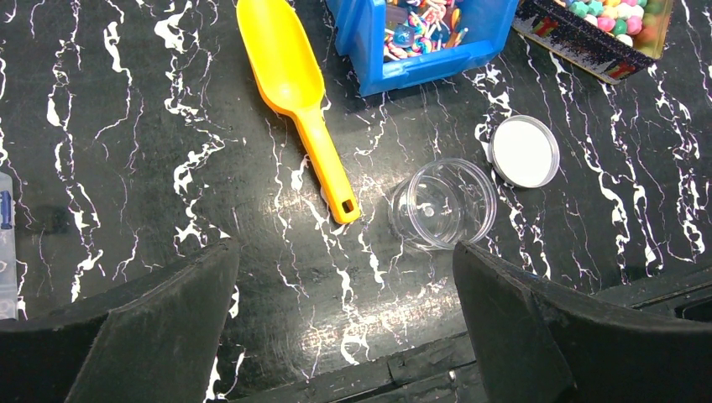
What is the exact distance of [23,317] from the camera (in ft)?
0.960

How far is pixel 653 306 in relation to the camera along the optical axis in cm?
42.5

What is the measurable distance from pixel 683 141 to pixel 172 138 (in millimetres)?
624

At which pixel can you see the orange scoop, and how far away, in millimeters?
[298,92], 339 millimeters

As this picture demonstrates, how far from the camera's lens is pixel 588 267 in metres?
0.411

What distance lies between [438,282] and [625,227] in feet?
0.831

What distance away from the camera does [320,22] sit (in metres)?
0.393

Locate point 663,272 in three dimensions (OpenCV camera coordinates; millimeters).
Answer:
(380, 81, 433)

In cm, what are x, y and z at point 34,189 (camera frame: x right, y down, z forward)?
(-27.2, -1.4, 30.9)

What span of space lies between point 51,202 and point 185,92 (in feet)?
0.495

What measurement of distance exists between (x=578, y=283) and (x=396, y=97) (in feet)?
0.956

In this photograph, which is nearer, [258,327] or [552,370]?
[552,370]

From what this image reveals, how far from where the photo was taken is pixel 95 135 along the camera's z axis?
32.7 centimetres

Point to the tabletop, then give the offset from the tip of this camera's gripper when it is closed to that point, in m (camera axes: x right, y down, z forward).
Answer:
[126,126], offset (-0.205, -0.091, 0.184)

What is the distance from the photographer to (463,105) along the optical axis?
0.413 meters

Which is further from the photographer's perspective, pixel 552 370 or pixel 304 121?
pixel 304 121

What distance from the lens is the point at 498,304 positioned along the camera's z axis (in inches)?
4.14

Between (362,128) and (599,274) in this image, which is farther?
(599,274)

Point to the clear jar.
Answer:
[443, 201]

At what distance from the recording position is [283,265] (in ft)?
1.122
